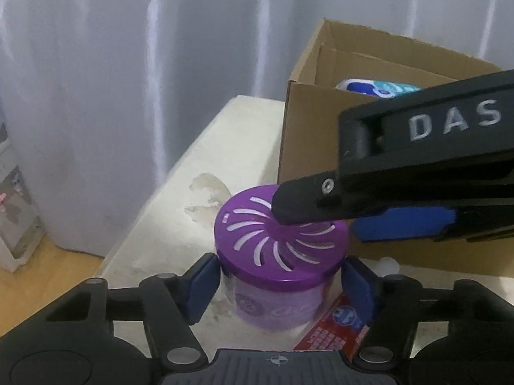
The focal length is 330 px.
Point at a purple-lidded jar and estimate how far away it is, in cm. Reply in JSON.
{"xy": [278, 270], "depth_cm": 12.1}
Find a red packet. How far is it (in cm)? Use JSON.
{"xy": [338, 329], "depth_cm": 14.9}
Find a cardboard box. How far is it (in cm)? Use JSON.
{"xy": [341, 51], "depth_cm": 33.3}
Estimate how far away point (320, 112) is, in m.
0.159
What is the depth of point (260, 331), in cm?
16.7
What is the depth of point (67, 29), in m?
0.412
